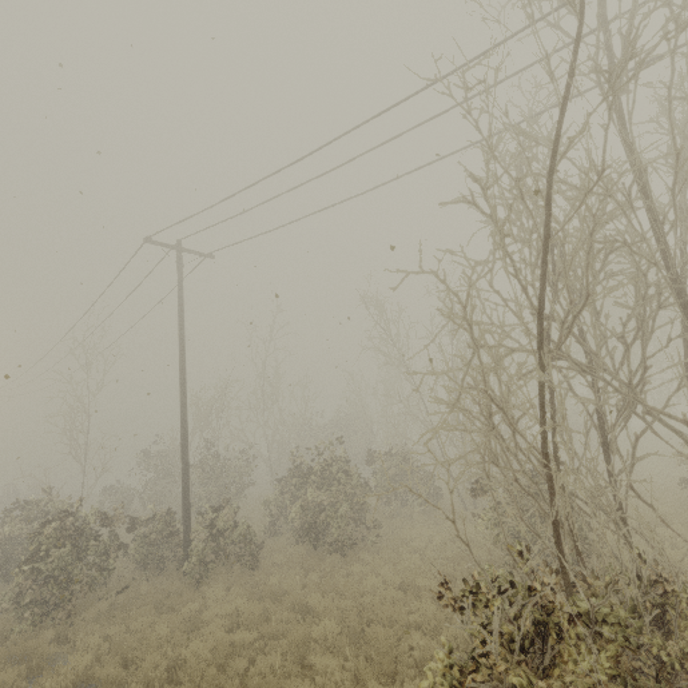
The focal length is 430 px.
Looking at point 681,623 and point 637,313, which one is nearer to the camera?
point 681,623

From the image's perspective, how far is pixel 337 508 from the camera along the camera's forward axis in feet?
47.9

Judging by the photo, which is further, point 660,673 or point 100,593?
point 100,593

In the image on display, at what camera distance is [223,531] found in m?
14.6

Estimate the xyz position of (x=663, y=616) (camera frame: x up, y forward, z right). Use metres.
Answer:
(-3.42, 5.58, 4.01)

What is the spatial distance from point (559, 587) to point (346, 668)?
548cm

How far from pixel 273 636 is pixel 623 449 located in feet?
85.4

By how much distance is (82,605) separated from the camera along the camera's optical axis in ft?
40.9

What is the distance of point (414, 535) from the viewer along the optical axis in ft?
50.3

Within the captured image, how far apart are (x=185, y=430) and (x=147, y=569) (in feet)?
14.9

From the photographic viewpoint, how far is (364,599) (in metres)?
10.9

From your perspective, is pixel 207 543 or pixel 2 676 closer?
pixel 2 676

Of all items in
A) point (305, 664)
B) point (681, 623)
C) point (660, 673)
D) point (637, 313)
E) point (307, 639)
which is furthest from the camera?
point (307, 639)

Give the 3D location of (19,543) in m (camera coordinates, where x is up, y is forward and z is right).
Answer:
(-7.79, 17.28, -12.75)

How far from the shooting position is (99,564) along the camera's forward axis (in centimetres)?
1311

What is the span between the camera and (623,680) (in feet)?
14.1

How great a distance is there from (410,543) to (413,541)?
0.13m

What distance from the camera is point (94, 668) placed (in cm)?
926

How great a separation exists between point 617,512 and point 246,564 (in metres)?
11.8

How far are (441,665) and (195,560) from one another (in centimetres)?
1098

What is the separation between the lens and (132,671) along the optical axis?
8.82m

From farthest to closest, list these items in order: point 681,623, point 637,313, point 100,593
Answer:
point 100,593, point 637,313, point 681,623
